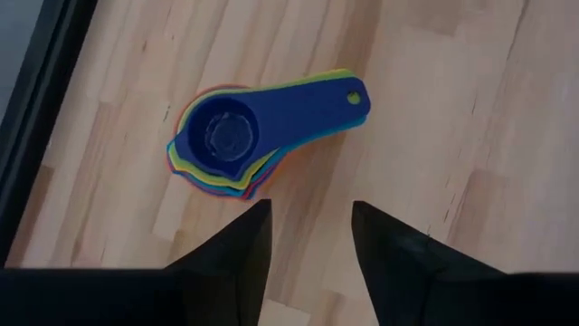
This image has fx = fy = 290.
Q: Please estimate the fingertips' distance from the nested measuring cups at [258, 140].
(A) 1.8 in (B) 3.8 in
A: B
